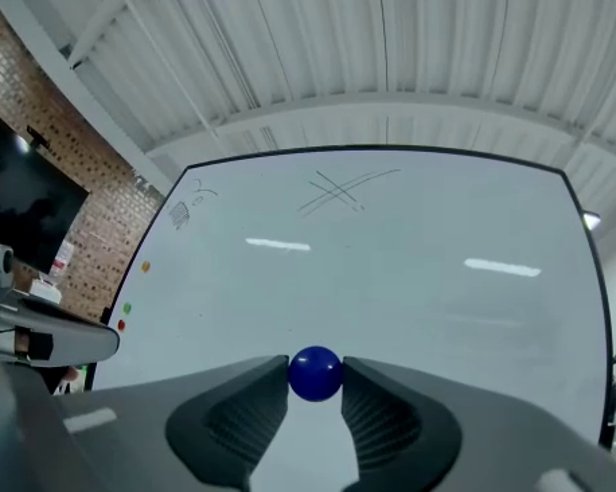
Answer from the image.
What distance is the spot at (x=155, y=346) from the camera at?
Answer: 36.6 cm.
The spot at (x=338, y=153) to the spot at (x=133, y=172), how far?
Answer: 310.0 cm.
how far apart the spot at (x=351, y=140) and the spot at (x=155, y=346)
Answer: 215.8 cm.
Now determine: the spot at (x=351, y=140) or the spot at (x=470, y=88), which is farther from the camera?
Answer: The spot at (x=351, y=140).
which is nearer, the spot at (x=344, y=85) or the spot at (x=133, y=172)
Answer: The spot at (x=344, y=85).
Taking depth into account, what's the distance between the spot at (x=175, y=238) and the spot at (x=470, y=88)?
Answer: 219.1 cm.
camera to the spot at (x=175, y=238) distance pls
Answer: 51.8 cm.
